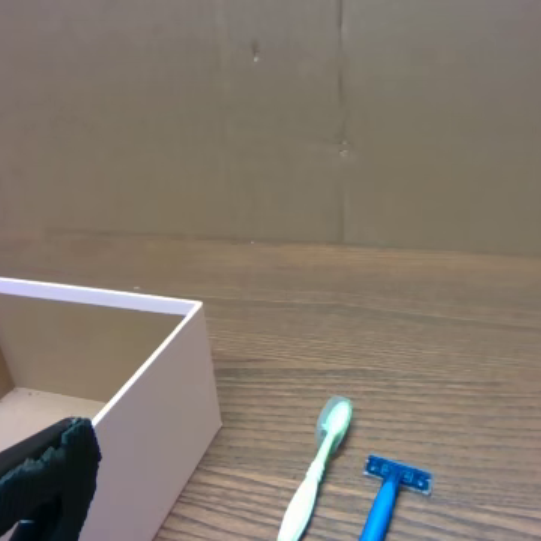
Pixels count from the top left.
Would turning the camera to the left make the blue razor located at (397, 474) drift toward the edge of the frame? yes
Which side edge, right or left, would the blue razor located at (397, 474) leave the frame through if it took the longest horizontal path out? left
